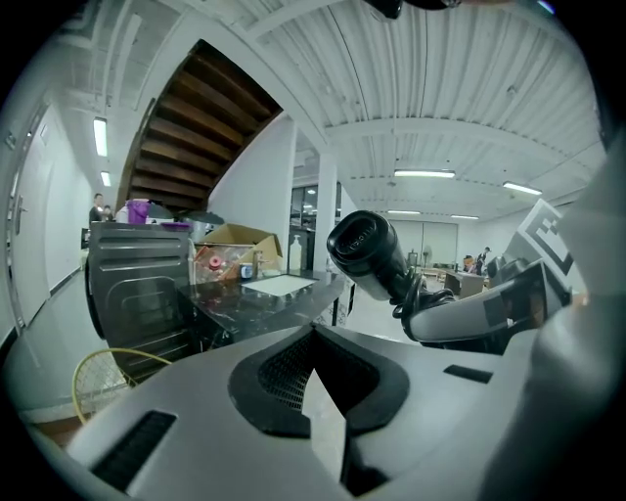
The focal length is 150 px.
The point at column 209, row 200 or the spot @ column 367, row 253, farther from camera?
The point at column 209, row 200 is farther.
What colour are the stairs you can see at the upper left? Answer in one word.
Brown
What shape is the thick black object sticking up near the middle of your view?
It is roughly cylindrical, with a round end.
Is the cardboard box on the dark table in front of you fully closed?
No, its flaps are open.
